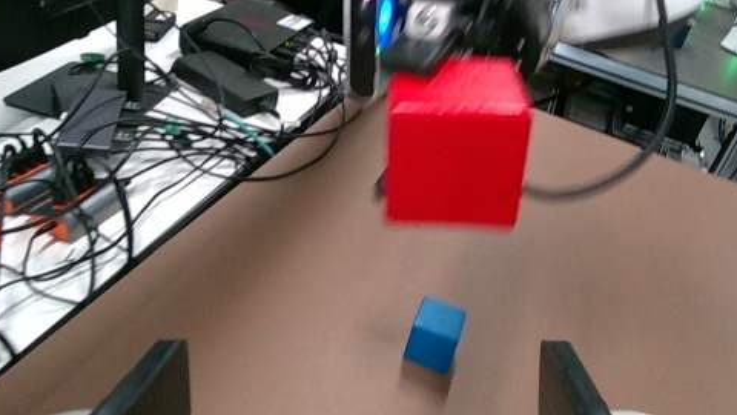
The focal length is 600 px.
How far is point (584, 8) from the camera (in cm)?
40.9
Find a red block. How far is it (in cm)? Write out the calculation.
Pixel: (458, 122)
Opposite edges: (389, 137), (527, 143)
Apparent size = √((527 - 389)² + (143 - 137)²) = 138 px
Actual size ≈ 6.3 cm
Distance from the camera = focal length · actual size / apparent size = 600 · 6.3 / 138 = 27.4 cm
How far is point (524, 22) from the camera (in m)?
0.35
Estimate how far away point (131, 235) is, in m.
0.68
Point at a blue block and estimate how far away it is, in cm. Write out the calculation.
Pixel: (438, 325)
Opposite edges: (425, 364), (446, 303)
Apparent size = √((446 - 425)² + (364 - 303)²) = 65 px
Actual size ≈ 6.7 cm
Distance from the camera = focal length · actual size / apparent size = 600 · 6.7 / 65 = 61.8 cm
